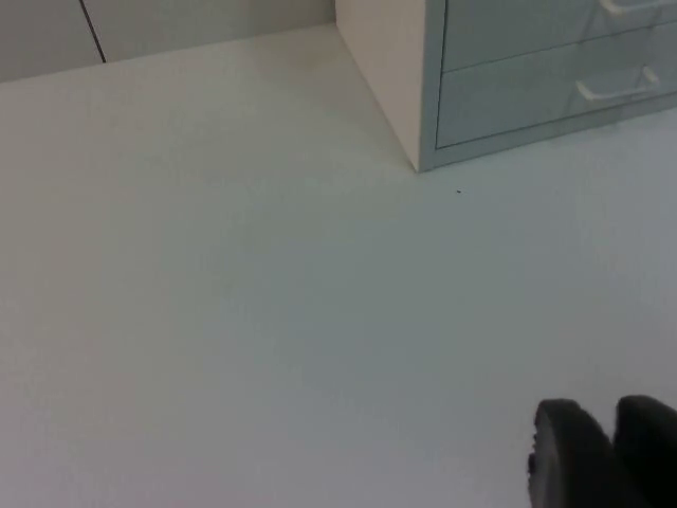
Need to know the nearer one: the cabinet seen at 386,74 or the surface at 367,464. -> the surface at 367,464
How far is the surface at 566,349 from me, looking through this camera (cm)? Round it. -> approx. 45 centimeters
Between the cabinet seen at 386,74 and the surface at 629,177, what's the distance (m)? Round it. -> approx. 0.23 meters
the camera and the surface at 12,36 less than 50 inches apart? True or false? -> true
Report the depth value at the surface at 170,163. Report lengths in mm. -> approx. 604 millimeters
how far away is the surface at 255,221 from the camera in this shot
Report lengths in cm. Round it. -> approx. 55 centimeters
